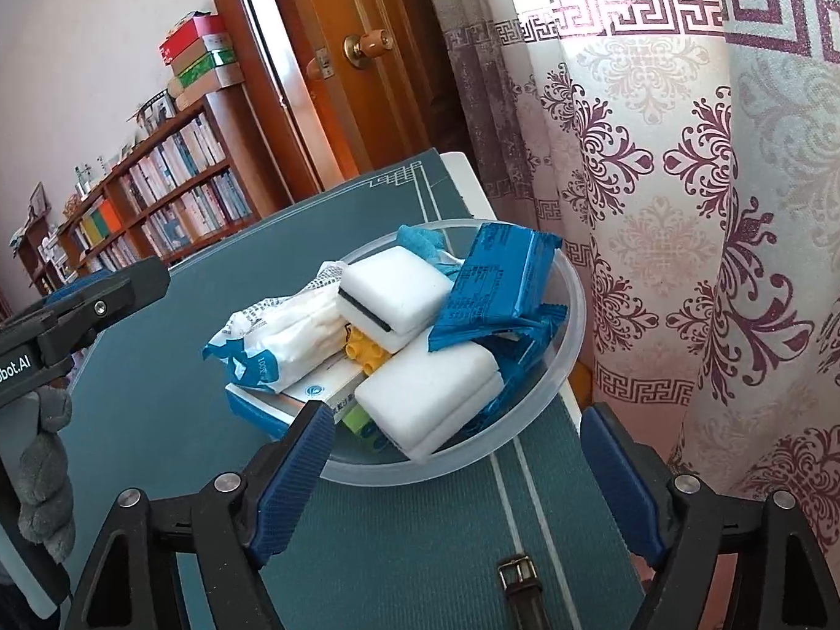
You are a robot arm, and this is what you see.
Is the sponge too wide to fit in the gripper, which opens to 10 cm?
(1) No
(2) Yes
1
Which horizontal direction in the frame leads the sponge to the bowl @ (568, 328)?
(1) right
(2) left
1
